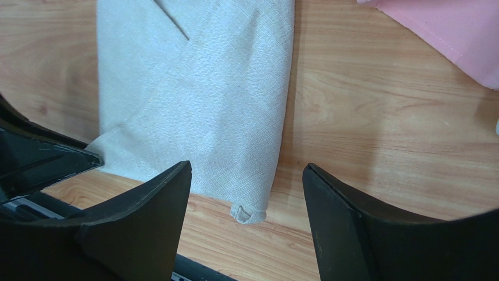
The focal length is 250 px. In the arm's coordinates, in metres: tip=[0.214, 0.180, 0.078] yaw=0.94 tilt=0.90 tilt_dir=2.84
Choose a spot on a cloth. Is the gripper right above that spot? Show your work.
Cloth: pixel (195, 54)
Where the gripper would land: (271, 158)
Error right in the picture ≈ -0.079 m
Error up in the picture ≈ 0.095 m
Picture right, in the arm's axes = (cos(yaw), sin(yaw)) = (cos(0.94), sin(0.94)) = (0.590, 0.808)
Picture up, in the arm's axes = (-sin(yaw), cos(yaw)) = (-0.808, 0.590)
Move = error right * picture right + error up * picture up = -0.079 * (0.590, 0.808) + 0.095 * (-0.808, 0.590) = (-0.123, -0.008) m
New position = tip + move = (0.214, 0.180) + (-0.123, -0.008) = (0.091, 0.172) m
Length of the move = sqrt((-0.123)^2 + (-0.008)^2) = 0.123 m
Lined up (within 0.02 m)? 0.123 >= 0.02, so no
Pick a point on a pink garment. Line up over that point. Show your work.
Pink garment: pixel (454, 24)
Where the gripper would land: (271, 158)
Error right in the picture ≈ 0.117 m
Error up in the picture ≈ 0.088 m
Picture right, in the arm's axes = (cos(yaw), sin(yaw)) = (cos(0.94), sin(0.94)) = (0.590, 0.808)
Picture up, in the arm's axes = (-sin(yaw), cos(yaw)) = (-0.808, 0.590)
Move = error right * picture right + error up * picture up = 0.117 * (0.590, 0.808) + 0.088 * (-0.808, 0.590) = (-0.002, 0.146) m
New position = tip + move = (0.214, 0.180) + (-0.002, 0.146) = (0.212, 0.326) m
Length of the move = sqrt((-0.002)^2 + 0.146^2) = 0.146 m
Lined up to begin with (within 0.02 m)? 0.146 >= 0.02, so no
